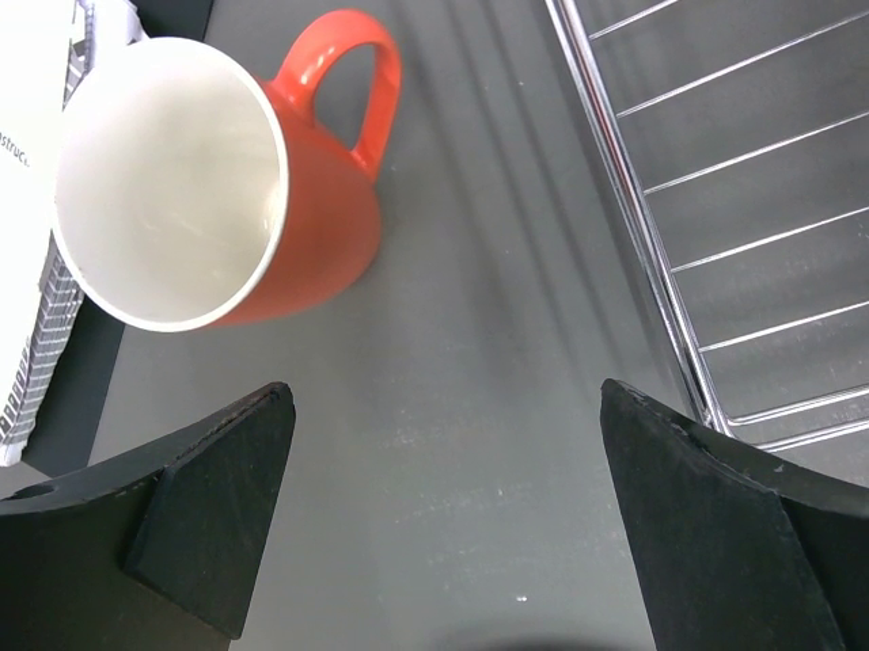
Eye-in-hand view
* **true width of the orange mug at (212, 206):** 3.0 in.
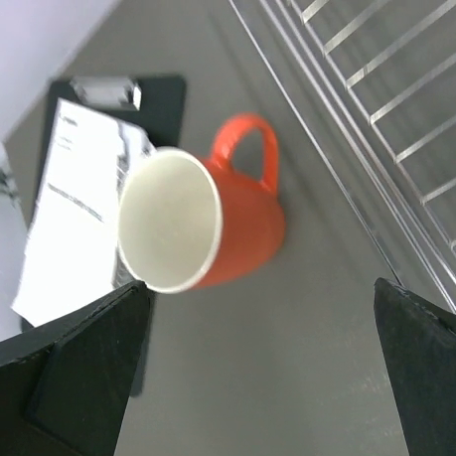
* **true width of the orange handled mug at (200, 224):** 4.5 in.
